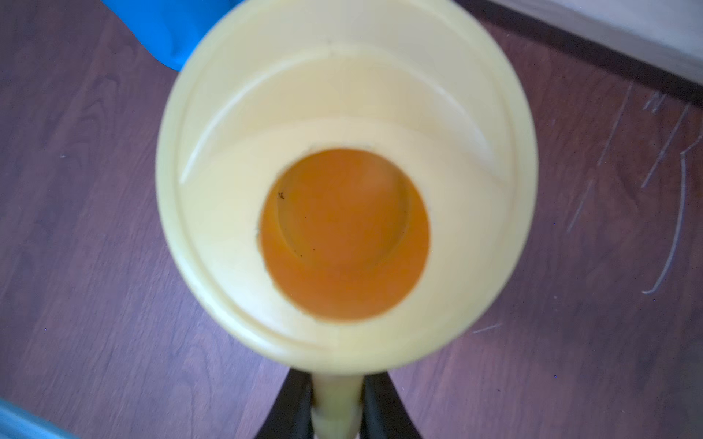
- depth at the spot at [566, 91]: 0.219 m.
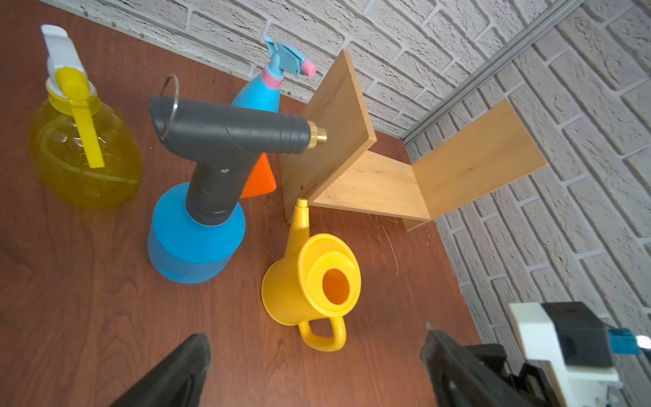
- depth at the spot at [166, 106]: 0.118 m.
